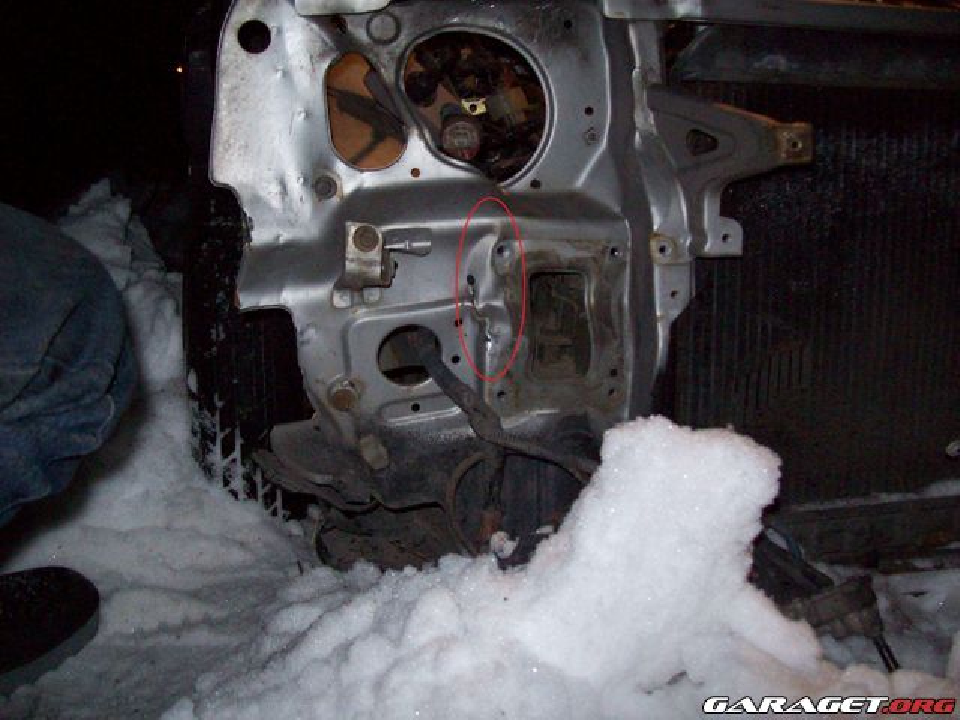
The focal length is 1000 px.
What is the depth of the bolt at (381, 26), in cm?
85.0
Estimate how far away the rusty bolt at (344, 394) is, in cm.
89.0
